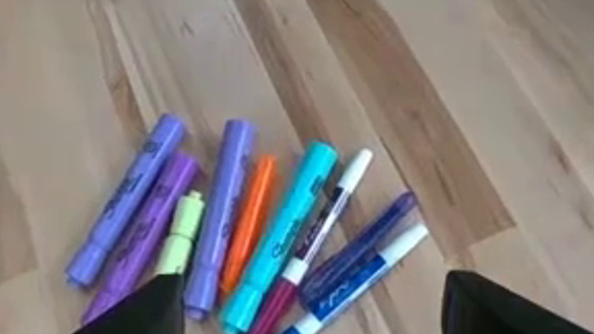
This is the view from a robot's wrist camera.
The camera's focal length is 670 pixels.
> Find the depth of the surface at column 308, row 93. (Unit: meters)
0.431 m
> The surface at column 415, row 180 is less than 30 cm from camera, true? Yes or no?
no
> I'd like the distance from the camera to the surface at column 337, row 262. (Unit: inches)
14.8 in
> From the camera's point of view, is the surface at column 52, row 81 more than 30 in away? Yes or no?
no
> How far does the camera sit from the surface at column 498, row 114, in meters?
0.402 m
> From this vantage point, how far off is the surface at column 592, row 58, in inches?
16.0 in
